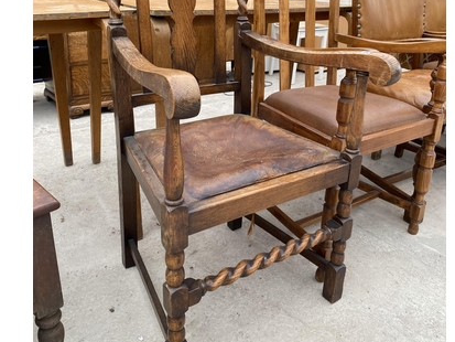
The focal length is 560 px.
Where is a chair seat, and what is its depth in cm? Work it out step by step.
Position in the image: (230, 155)
Endpoints: (133, 152), (338, 155)
Size in the image = sqrt((338 - 133)**2 + (155 - 152)**2) = 205 px
Real size ~ 49.4 cm
Distance from the camera = focal length * real size / size in the image = 560 * 49.4 / 205 = 134.9 cm
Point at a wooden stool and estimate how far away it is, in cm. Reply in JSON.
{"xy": [46, 288], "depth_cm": 114.5}
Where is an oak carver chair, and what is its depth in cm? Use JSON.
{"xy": [377, 107], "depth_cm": 166.3}
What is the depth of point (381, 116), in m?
1.62
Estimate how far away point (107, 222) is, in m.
1.80
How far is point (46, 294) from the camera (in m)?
1.15
